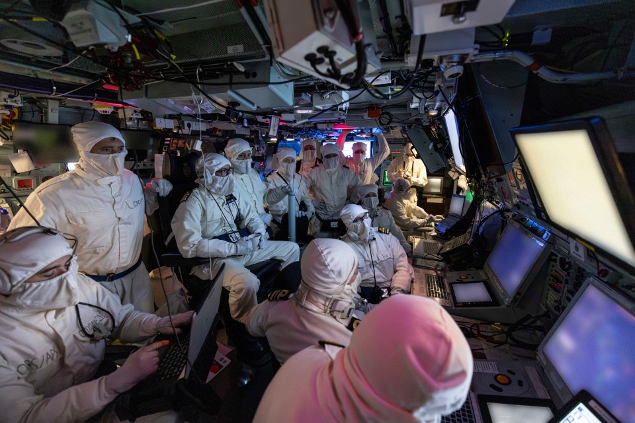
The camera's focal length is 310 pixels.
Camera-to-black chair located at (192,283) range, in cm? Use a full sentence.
From where the picture was taken, the black chair located at (192,283) is about 133.9 cm away.
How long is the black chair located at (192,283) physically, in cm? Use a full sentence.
At its longest, the black chair located at (192,283) measures roughly 107.6 cm.
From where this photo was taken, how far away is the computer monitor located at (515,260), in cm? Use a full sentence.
Along the camera's viewing axis, the computer monitor located at (515,260) is 102.0 cm out.
